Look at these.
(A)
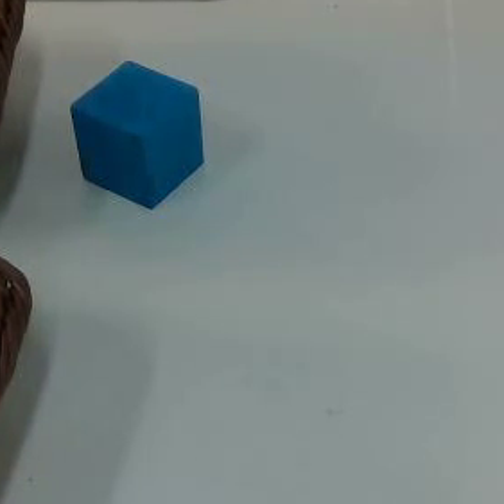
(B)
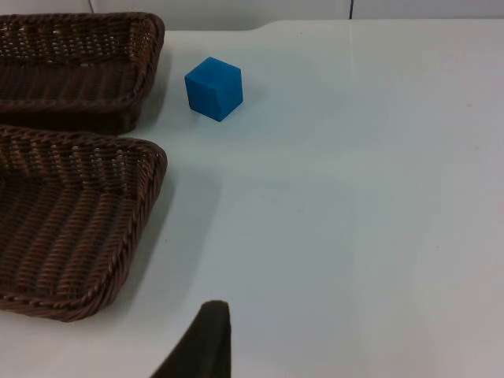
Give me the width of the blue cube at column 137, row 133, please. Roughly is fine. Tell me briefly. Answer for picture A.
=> The physical width of the blue cube at column 137, row 133 comes out to 3 inches.
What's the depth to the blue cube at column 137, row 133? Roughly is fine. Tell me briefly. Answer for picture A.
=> The depth of the blue cube at column 137, row 133 is 22 inches.
